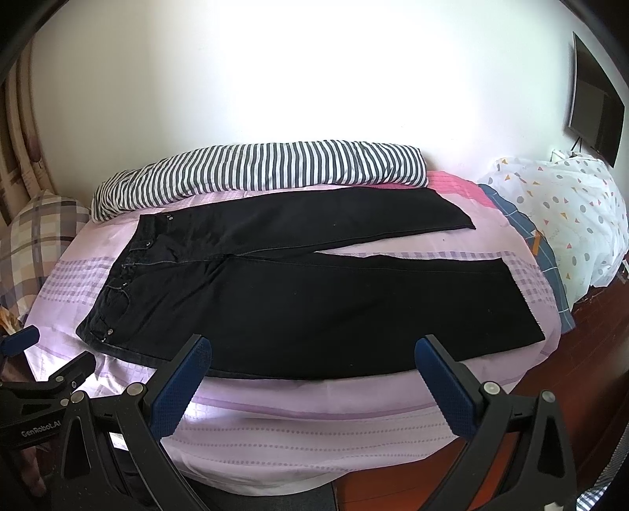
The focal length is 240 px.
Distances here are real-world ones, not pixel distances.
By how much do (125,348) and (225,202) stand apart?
0.342m

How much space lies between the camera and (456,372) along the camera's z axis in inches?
2.82

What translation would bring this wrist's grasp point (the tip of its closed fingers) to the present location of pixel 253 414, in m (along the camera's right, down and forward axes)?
(-0.058, 0.105, 0.067)

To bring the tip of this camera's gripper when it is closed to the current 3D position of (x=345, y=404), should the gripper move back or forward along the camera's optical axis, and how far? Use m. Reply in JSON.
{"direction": "forward", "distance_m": 0.076}

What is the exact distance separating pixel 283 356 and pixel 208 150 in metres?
0.522

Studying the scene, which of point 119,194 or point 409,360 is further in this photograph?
point 119,194

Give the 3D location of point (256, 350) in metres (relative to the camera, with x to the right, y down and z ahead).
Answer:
(-0.060, 0.091, 0.245)

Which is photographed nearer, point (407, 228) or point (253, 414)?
point (253, 414)

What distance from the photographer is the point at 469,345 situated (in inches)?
9.53

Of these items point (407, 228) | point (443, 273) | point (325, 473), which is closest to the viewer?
point (325, 473)

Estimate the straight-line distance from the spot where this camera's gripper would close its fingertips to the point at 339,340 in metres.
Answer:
0.138

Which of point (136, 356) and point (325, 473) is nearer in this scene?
point (325, 473)

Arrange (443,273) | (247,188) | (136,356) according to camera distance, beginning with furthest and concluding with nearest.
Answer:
(247,188) > (443,273) > (136,356)

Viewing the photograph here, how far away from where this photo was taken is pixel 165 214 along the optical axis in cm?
44.0

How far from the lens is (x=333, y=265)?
34.2cm

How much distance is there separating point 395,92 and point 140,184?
70.7cm

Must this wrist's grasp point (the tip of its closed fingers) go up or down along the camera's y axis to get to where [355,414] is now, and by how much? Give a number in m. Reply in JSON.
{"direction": "down", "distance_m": 0.105}

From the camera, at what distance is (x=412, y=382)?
0.219 m

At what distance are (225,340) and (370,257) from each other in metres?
0.232

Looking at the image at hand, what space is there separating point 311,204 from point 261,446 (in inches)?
15.75

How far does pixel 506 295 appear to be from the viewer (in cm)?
29.6

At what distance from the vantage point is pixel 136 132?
48.6cm

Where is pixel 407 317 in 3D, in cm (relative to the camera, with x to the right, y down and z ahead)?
(11.6, 6.3, 27.8)

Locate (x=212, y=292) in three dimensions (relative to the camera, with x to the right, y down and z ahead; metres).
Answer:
(-0.132, 0.035, 0.300)

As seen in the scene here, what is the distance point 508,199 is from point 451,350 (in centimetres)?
66.6

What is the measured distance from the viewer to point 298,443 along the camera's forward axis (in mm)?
182

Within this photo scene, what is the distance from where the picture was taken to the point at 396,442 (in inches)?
7.16
